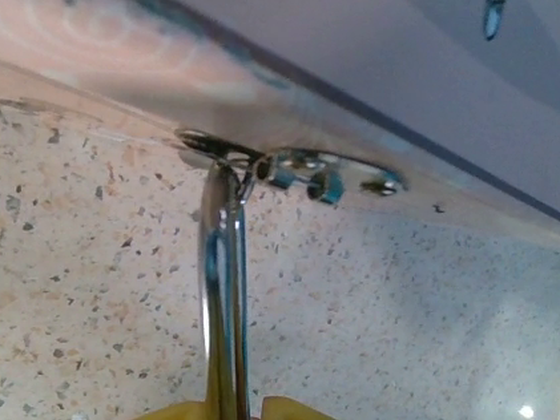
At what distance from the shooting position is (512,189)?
0.258ft

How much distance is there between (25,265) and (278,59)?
0.094 metres

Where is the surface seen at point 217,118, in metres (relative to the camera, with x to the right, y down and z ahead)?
(-0.006, -0.009, 0.051)

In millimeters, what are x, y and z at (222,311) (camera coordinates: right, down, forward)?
(-8, 14, 69)

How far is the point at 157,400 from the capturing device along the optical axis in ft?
0.471

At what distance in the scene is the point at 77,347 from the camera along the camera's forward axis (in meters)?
0.124

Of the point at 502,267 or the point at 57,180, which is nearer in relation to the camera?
the point at 57,180

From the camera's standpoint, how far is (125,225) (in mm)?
129

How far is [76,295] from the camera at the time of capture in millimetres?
122

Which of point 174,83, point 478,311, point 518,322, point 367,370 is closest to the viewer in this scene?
point 174,83

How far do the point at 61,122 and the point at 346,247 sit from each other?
0.117 meters

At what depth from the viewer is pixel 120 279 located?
0.427ft

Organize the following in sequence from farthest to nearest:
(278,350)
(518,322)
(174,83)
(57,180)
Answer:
1. (518,322)
2. (278,350)
3. (57,180)
4. (174,83)

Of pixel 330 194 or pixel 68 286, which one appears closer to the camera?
pixel 330 194

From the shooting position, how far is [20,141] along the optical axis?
0.108 metres

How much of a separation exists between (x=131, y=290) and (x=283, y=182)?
0.082 metres

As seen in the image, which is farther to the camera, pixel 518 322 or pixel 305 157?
pixel 518 322

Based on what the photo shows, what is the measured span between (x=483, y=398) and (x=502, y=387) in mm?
27

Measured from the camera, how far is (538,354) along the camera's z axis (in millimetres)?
369

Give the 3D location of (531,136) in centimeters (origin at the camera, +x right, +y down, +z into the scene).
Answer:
(3.6, -1.1, 8.0)

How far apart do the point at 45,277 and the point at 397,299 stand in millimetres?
155

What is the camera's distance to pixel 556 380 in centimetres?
40.9

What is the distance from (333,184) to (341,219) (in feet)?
0.413
